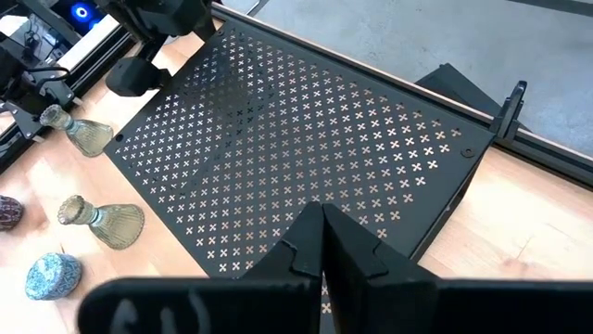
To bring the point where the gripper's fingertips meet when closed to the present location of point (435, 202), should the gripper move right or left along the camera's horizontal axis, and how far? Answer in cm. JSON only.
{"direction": "right", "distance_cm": 8.7}

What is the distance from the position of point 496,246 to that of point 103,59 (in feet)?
2.524

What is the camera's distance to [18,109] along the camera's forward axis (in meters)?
0.640

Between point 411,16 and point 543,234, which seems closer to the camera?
point 543,234

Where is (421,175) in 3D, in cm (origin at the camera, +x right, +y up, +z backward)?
(9.2, -0.7, -21.9)

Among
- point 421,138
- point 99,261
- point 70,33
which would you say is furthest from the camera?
point 70,33

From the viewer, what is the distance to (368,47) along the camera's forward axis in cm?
153.2

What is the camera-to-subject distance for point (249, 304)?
0.034 meters

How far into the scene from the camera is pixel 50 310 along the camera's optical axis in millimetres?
430

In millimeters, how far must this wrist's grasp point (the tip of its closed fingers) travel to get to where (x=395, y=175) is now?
134

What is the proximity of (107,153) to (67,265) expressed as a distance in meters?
0.209

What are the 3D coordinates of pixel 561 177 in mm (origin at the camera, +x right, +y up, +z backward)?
(277, -13, -309)

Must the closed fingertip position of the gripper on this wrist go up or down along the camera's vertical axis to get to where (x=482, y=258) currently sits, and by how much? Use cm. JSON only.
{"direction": "down", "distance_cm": 7.5}

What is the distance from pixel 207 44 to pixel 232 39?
34 millimetres

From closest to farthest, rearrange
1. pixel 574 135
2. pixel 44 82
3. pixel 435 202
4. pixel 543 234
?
pixel 435 202
pixel 543 234
pixel 44 82
pixel 574 135

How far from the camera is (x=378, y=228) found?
21.3 centimetres

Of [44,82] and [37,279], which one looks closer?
[37,279]

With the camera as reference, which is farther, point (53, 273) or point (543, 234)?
point (53, 273)

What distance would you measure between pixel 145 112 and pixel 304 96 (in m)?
0.190

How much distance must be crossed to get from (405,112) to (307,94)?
3.59 inches

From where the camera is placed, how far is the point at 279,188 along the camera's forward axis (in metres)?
0.252

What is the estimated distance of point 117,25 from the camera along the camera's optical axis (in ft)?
2.216

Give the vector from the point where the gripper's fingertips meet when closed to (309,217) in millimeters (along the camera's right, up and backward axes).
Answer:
(-6, 3, 19)

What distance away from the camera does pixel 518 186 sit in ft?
1.044

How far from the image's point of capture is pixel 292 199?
244 millimetres

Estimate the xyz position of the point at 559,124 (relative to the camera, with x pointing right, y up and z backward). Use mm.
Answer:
(976, 150, -1100)

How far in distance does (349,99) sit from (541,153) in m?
0.223
